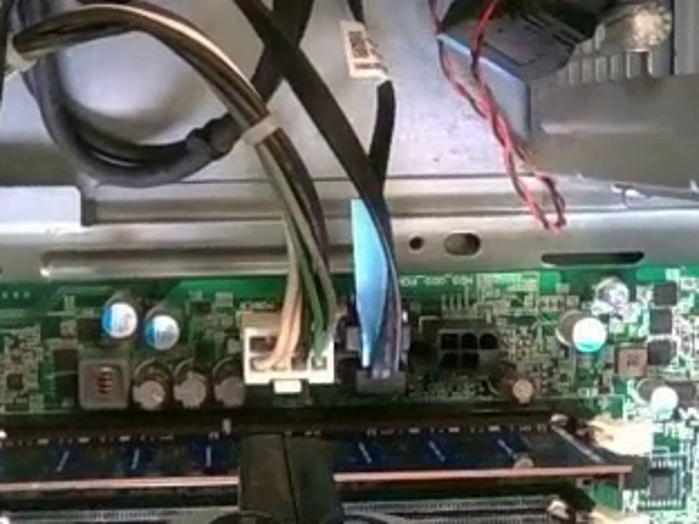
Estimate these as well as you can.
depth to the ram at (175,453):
188 mm
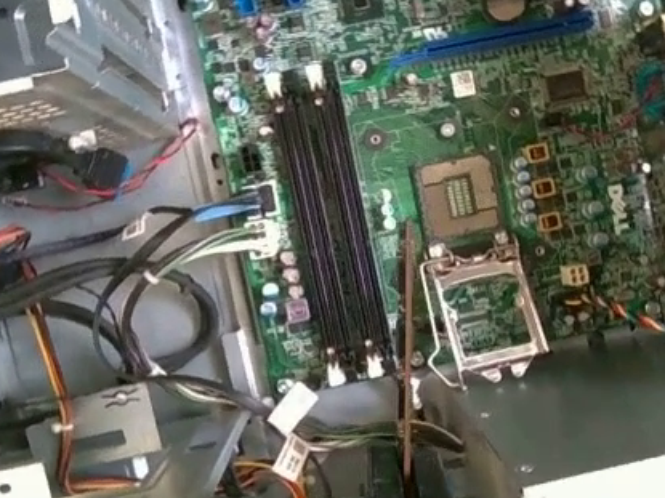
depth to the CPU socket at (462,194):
334 mm
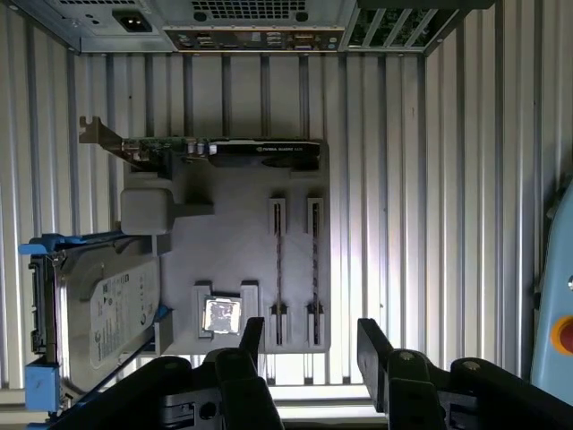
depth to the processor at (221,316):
346 mm
